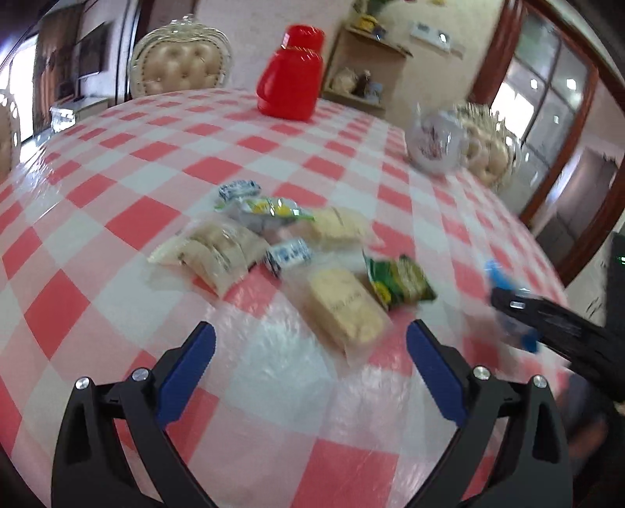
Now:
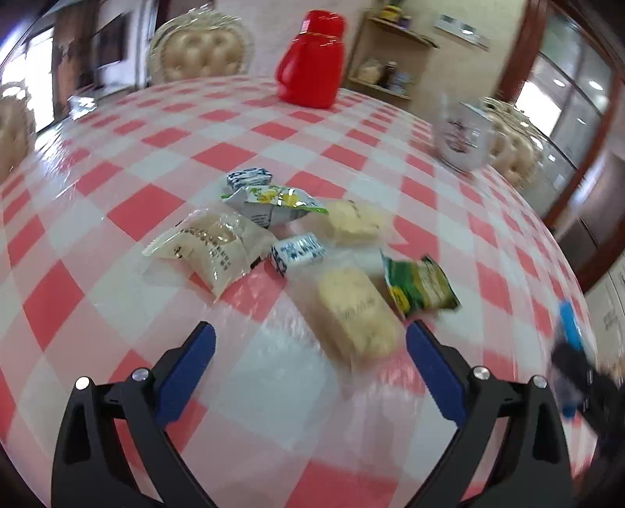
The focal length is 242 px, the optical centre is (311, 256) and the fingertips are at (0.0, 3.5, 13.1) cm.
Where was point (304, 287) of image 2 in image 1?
[297, 286]
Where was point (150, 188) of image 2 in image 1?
[145, 200]
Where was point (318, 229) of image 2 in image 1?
[305, 235]
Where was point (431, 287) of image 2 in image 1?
[409, 281]
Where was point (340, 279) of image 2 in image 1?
[329, 278]
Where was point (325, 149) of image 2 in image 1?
[306, 160]
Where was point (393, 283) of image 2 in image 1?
[375, 279]
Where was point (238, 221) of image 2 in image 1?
[236, 229]
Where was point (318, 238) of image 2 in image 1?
[306, 243]
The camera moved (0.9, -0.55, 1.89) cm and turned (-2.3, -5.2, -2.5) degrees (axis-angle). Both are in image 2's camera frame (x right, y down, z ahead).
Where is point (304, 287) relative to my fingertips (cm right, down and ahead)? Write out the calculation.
In image 1: (297, 286)
Lens distortion: small
Without the rotation = (297, 286) rotated by (2.3, 5.2, 2.5) degrees = (318, 276)
Disparity in x = 318 - 304 = 14 px
Pixels from centre = 318 - 311 = 7 px
Depth = (focal length × move right - pixels from centre × move ahead) / disparity = (242 × 0.9 - 7 × 1.89) / 14 = (217.8 - 13.23) / 14 = 204.57 / 14 = 14.6 cm
Right of the camera = (x - centre x) × depth / focal length = (304 - 311) × 14.6 / 242 = -0.4 cm
Down from the camera = (y - centre y) × depth / focal length = (287 - 256) × 14.6 / 242 = 1.9 cm
Offset = (right, down, depth) - fingertips = (-0.4, 1.9, 14.6) - (0.0, 3.5, 13.1) = (-0.4, -1.6, 1.5) cm
Between the fingers? no
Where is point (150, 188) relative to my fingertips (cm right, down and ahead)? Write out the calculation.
In image 1: (145, 200)
Lens distortion: noticeable, but triangulation still works here
Without the rotation = (145, 200) rotated by (2.3, 5.2, 2.5) degrees = (177, 187)
Disparity in x = 177 - 150 = 27 px
Pixels from centre = 177 - 311 = -134 px
Depth = (focal length × move right - pixels from centre × move ahead) / disparity = (242 × 0.9 - (-134) × 1.89) / 27 = (217.8 - (-253.26)) / 27 = 471.06 / 27 = 17.4 cm
Right of the camera ≈ -14.4 cm
Down from the camera ≈ -6.1 cm
Offset = (right, down, depth) - fingertips = (-14.4, -6.1, 17.4) - (0.0, 3.5, 13.1) = (-14.4, -9.6, 4.3) cm
Between the fingers? no
